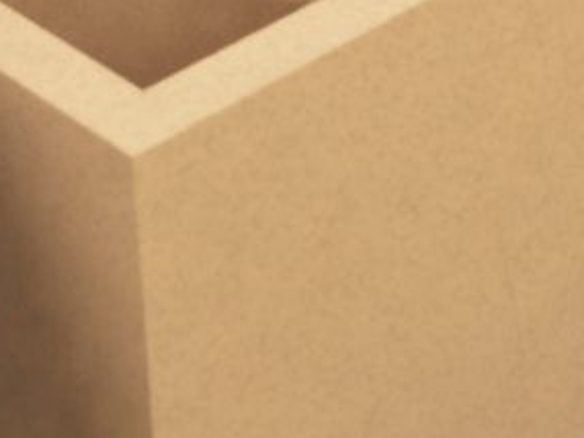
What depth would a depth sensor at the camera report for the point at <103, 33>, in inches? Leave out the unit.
24.7
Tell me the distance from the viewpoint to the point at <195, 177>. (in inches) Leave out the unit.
12.0
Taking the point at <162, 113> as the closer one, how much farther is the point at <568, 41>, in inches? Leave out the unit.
2.1
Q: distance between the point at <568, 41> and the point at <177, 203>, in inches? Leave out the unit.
3.2
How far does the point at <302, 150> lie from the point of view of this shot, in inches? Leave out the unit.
12.6
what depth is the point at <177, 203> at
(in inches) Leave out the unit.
12.0
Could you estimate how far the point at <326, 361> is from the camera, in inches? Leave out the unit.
13.7
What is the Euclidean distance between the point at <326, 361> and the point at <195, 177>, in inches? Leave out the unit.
2.1
